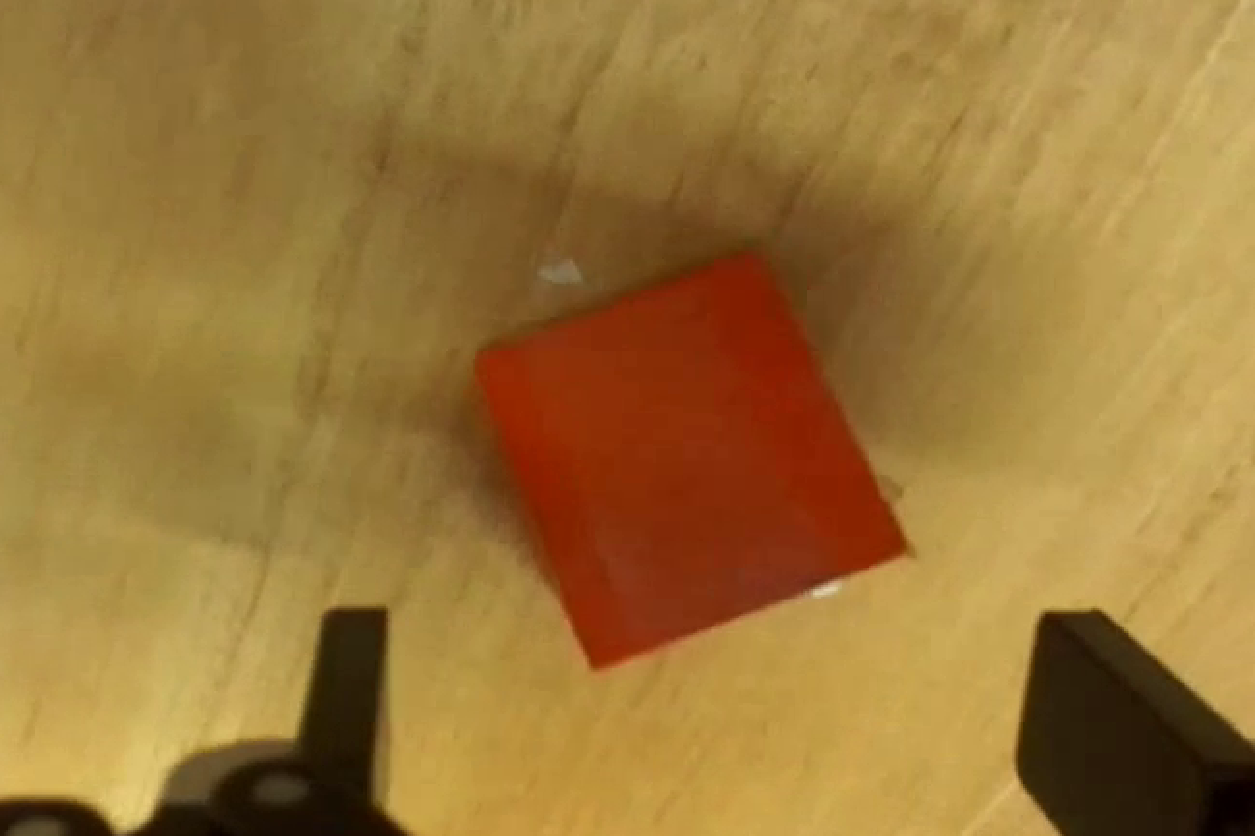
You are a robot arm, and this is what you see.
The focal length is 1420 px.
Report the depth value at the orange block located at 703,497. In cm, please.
17.4 cm
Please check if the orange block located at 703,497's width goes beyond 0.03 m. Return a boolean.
True
